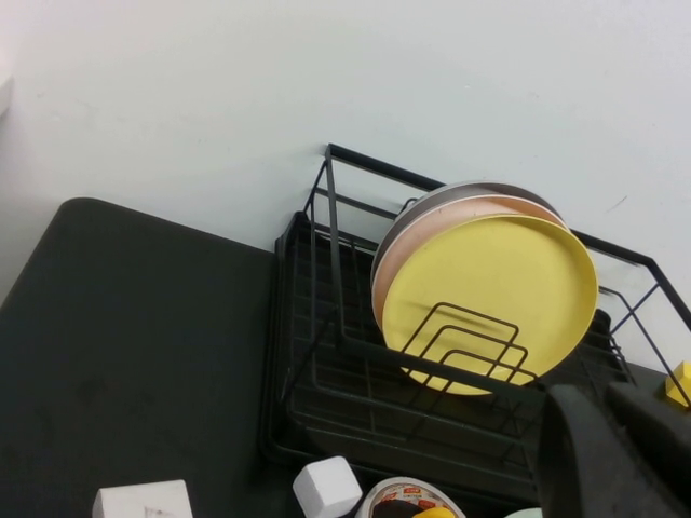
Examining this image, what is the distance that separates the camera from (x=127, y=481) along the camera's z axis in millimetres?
449

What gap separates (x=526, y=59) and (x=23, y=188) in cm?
55.3

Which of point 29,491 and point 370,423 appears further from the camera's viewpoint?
point 370,423

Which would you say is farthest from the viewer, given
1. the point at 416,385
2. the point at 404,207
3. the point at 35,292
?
the point at 404,207

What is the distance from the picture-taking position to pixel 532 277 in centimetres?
60.5

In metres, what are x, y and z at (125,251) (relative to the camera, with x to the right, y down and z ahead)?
(-0.214, -0.016, 0.650)

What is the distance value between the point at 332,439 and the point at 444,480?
0.105 meters

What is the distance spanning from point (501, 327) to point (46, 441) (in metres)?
0.403

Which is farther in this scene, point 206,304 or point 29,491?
point 206,304

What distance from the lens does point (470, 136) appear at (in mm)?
717

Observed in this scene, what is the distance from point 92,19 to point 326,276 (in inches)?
13.58

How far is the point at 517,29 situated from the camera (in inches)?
25.34

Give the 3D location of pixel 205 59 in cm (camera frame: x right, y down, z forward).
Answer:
(-13.6, -20.8, 65.3)

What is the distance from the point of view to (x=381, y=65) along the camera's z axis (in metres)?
0.663

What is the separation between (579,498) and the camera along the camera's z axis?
81 mm

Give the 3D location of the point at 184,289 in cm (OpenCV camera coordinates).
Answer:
(-15.5, 2.1, 64.0)

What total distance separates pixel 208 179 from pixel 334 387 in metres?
0.288

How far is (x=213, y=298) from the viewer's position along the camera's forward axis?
64.7 centimetres

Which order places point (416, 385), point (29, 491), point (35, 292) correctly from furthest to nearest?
point (416, 385), point (35, 292), point (29, 491)

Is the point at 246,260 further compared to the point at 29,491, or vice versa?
the point at 246,260

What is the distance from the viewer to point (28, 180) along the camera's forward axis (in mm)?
717

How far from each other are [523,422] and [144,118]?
19.86 inches

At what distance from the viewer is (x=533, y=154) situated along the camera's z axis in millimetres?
733
